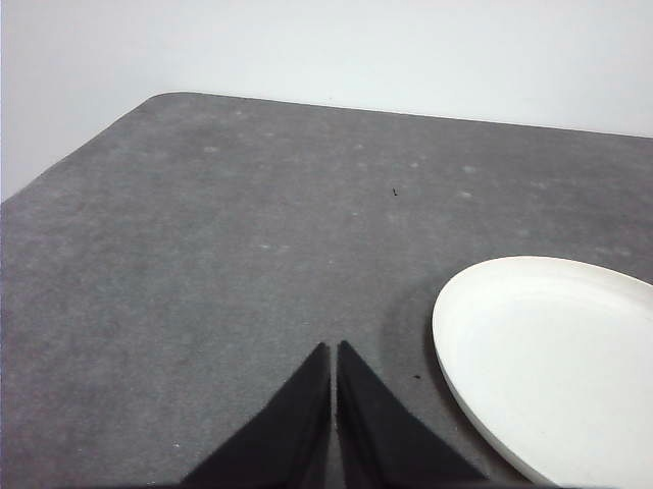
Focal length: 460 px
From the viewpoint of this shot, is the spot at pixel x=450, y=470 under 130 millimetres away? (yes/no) yes
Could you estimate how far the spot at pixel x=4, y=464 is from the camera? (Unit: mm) Roughly 208 millimetres from the viewpoint.
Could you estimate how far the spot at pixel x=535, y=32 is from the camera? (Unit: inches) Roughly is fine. About 26 inches.
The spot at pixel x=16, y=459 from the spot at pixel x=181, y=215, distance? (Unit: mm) That's roughly 233 millimetres.
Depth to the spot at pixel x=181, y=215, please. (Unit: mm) About 407 millimetres.
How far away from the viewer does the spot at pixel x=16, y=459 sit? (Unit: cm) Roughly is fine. Looks like 21 centimetres.
